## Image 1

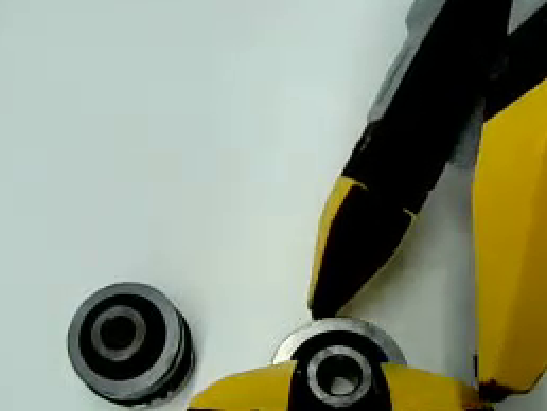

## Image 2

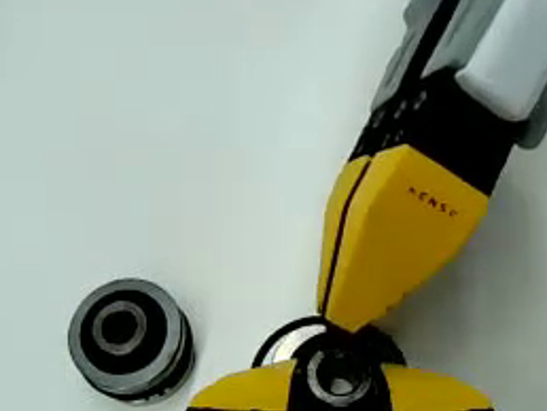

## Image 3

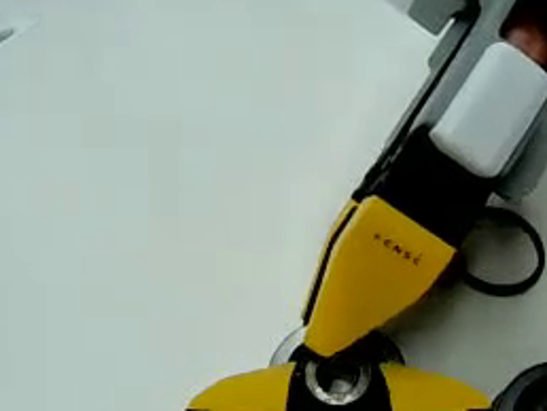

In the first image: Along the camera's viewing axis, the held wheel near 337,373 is 5.2 inches out.
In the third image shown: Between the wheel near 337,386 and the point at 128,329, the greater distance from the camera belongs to the point at 128,329.
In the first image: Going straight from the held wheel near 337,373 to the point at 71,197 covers 5.9 inches.
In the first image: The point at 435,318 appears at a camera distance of 6.1 inches.
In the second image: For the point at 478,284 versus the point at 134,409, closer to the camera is the point at 134,409.
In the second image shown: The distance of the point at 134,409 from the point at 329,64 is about 8.7 inches.
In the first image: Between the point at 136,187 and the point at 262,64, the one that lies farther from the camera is the point at 262,64.
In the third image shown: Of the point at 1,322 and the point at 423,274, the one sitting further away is the point at 1,322.
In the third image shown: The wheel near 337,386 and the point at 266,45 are 9.7 inches apart.
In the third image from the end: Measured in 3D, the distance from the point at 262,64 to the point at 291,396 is 8.3 inches.
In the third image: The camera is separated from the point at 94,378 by 6.0 inches.
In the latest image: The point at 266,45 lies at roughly 12.1 inches from the camera.
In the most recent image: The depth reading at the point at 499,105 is 4.0 inches.
